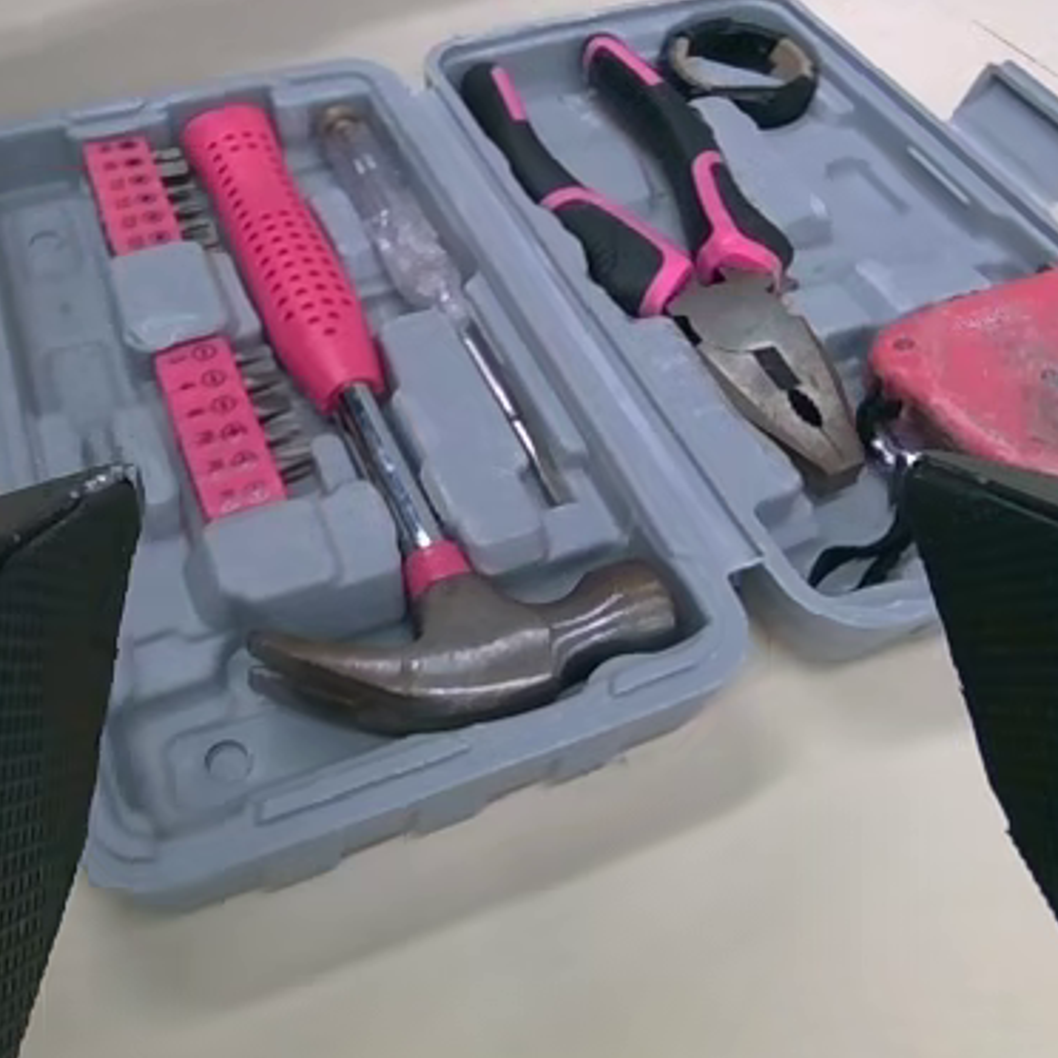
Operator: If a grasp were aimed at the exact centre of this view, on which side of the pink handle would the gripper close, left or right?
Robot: right
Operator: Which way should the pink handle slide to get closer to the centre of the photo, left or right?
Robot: right
